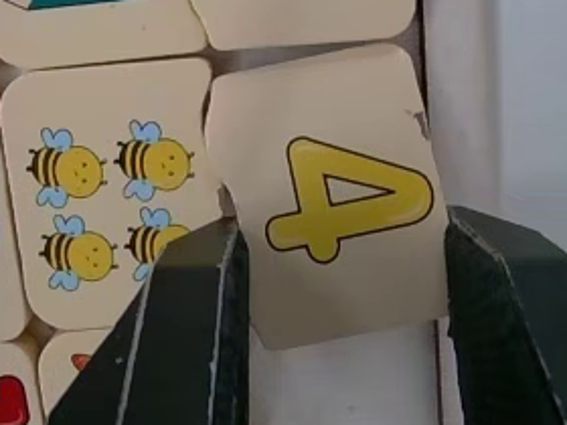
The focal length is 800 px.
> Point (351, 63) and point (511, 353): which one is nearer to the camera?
point (511, 353)
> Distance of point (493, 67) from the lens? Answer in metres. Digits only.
0.111
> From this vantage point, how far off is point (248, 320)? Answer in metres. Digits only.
0.096
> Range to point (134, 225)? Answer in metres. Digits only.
0.112
